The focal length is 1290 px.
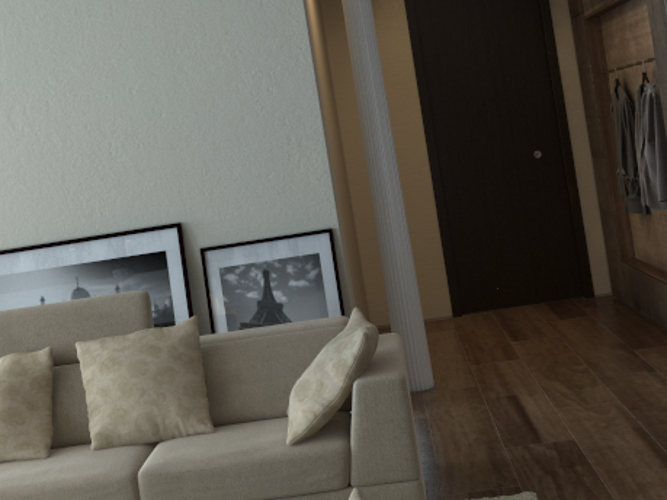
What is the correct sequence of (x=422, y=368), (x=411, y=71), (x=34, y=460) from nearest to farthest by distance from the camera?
1. (x=34, y=460)
2. (x=422, y=368)
3. (x=411, y=71)

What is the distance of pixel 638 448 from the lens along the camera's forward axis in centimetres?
539

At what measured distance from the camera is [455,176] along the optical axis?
9677mm

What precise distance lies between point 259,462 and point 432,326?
16.2 feet

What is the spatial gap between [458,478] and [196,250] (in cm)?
210

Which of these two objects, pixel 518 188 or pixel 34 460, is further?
pixel 518 188

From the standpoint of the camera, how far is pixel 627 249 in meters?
9.06

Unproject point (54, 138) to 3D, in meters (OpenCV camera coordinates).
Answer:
(-1.48, -0.59, 6.72)

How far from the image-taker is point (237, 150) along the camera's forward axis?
6.70 meters

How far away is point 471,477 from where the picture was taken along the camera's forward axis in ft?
17.4

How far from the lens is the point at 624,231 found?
29.7 ft

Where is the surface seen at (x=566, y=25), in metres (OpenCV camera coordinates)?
(1.68, -1.63, 9.46)

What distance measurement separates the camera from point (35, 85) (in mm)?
6700

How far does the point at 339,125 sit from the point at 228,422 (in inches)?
188

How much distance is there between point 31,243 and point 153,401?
2112mm

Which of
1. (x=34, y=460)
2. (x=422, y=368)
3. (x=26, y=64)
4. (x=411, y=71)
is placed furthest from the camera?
(x=411, y=71)

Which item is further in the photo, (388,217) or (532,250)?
(532,250)

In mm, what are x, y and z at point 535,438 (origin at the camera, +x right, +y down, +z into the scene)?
(881, 825, 5789)

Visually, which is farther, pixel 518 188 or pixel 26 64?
pixel 518 188

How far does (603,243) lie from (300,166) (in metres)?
3.63

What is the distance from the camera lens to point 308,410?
15.2ft

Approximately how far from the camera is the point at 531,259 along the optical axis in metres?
9.72

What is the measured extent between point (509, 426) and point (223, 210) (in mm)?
1843
